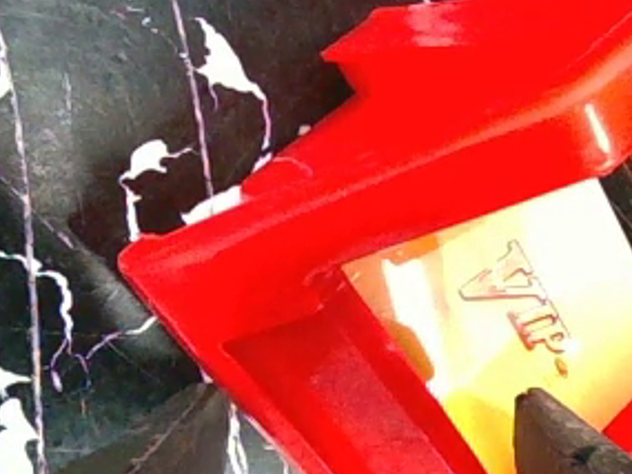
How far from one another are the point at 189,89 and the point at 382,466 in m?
0.069

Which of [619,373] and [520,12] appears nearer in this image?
[520,12]

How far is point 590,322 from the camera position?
17.0 centimetres

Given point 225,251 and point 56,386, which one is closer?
point 225,251

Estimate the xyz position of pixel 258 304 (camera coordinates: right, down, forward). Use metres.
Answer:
(-0.007, 0.009, 0.110)

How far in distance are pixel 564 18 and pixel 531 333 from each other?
7.6 cm

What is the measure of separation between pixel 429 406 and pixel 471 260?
0.148 feet

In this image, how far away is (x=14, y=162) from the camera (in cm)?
13.6

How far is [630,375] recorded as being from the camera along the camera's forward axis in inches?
7.02

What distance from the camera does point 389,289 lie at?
5.88 inches

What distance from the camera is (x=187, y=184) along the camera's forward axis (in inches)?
5.83

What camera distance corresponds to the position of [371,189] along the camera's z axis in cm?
9.4

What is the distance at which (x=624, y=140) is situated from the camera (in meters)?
0.083

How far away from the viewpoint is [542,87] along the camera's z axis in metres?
0.085

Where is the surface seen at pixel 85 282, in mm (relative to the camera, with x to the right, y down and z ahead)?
(-37, 8, 143)

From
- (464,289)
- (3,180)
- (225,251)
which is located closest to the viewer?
(225,251)

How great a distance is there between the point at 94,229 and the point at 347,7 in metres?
0.058

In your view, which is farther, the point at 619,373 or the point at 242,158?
the point at 619,373

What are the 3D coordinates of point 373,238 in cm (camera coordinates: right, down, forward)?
(0.7, 0.0, 9.8)

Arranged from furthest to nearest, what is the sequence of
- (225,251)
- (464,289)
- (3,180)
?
(464,289), (3,180), (225,251)

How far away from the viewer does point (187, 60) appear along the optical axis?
145mm

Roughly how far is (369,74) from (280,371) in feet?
0.169
